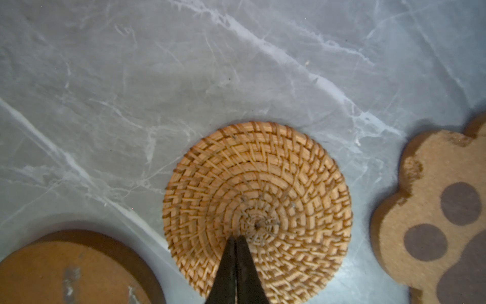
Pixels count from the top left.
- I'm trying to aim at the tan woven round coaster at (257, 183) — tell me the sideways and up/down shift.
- 12 millimetres to the right, 30 millimetres up
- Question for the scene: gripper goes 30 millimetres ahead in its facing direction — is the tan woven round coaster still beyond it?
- no
